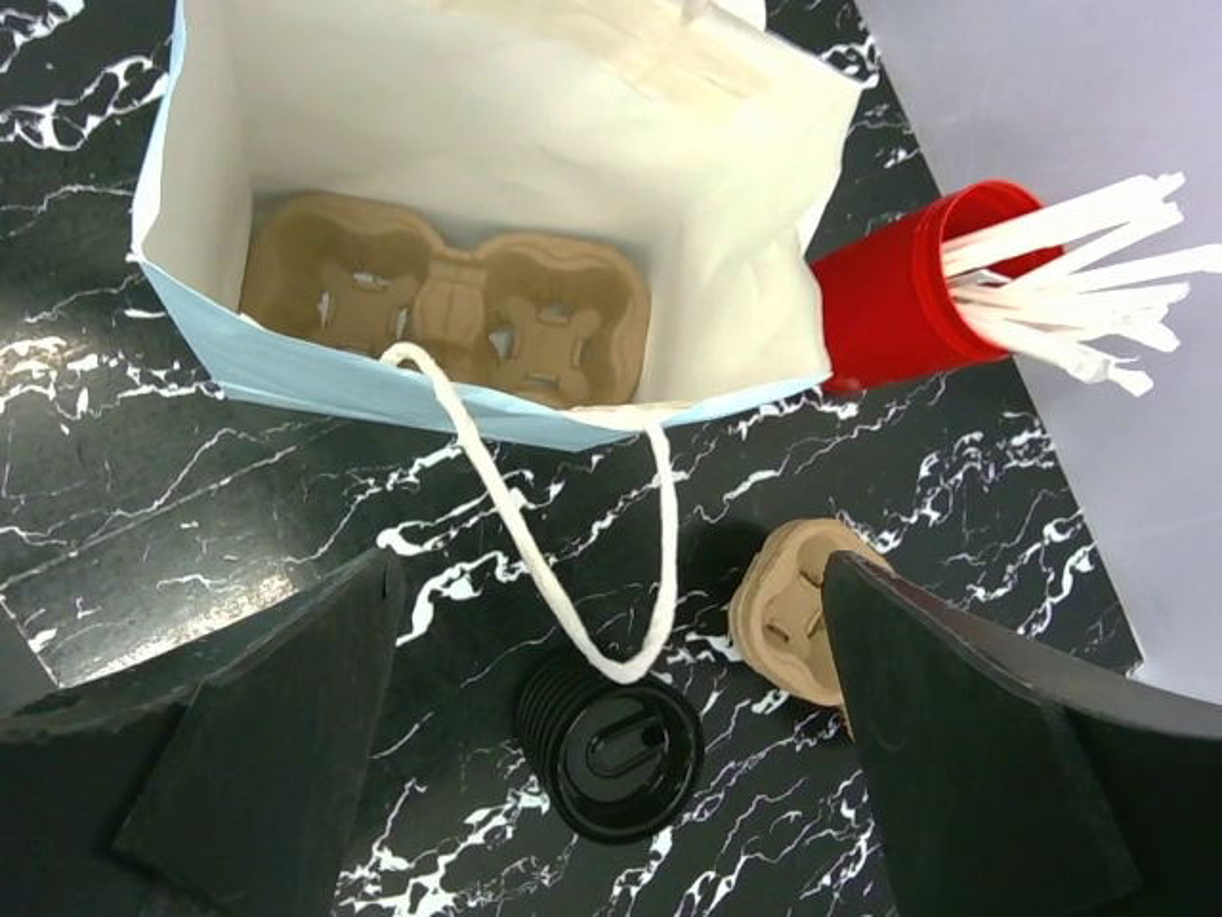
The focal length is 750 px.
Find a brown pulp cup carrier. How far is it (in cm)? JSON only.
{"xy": [778, 629], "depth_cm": 50.8}
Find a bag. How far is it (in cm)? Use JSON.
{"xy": [663, 132], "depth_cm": 30.9}
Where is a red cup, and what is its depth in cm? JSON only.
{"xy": [892, 323], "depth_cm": 46.2}
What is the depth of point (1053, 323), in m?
0.430
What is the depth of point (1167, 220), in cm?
41.0
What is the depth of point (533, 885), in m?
0.464
